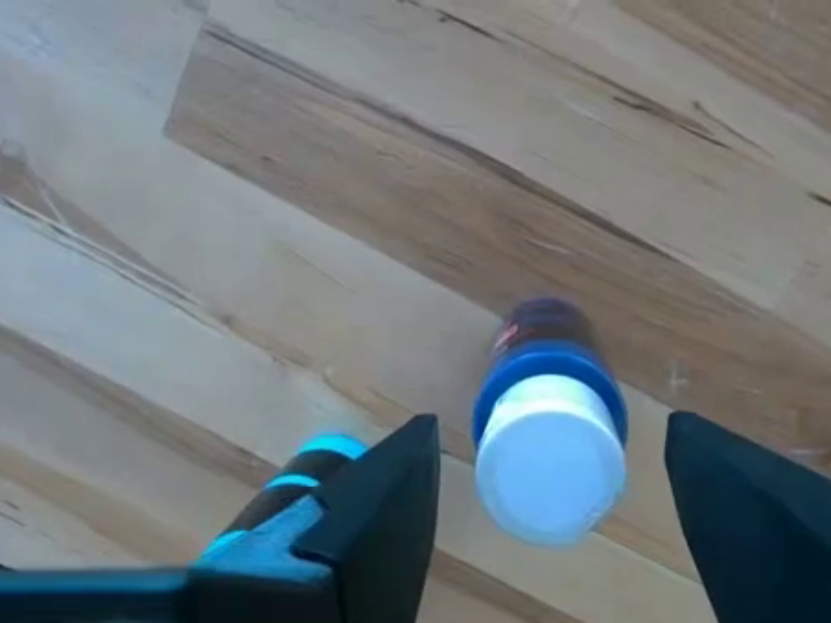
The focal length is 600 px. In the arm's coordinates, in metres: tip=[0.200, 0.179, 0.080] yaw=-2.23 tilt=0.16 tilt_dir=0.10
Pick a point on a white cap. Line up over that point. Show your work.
White cap: pixel (550, 443)
Where the gripper would land: (566, 434)
Offset right in the image ~ -0.003 m
Offset up in the image ~ 0.000 m
Image right, in the arm's axes = (cos(yaw), sin(yaw)) = (cos(-2.23), sin(-2.23)) = (-0.612, -0.790)
Image up, in the arm's axes = (-sin(yaw), cos(yaw)) = (0.790, -0.612)
Move = offset right * image right + offset up * image up = -0.003 * (-0.612, -0.790) + 0.000 * (0.790, -0.612) = (0.002, 0.002) m
New position = tip + move = (0.200, 0.179) + (0.002, 0.002) = (0.202, 0.181) m
Distance to move = sqrt(0.002**2 + 0.002**2) = 0.003 m
Lined up before the move (within 0.02 m)? 0.003 < 0.02, so yes
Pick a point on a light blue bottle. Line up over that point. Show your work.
Light blue bottle: pixel (316, 463)
Where the gripper would land: (566, 434)
Offset right in the image ~ -0.080 m
Offset up in the image ~ -0.043 m
Image right, in the arm's axes = (cos(yaw), sin(yaw)) = (cos(-2.23), sin(-2.23)) = (-0.612, -0.790)
Image up, in the arm's axes = (-sin(yaw), cos(yaw)) = (0.790, -0.612)
Move = offset right * image right + offset up * image up = -0.080 * (-0.612, -0.790) + (-0.043) * (0.790, -0.612) = (0.015, 0.090) m
New position = tip + move = (0.200, 0.179) + (0.015, 0.090) = (0.215, 0.269) m
Distance to move = sqrt(0.015**2 + 0.090**2) = 0.091 m
Lined up before the move (within 0.02 m)? 0.091 >= 0.02, so no
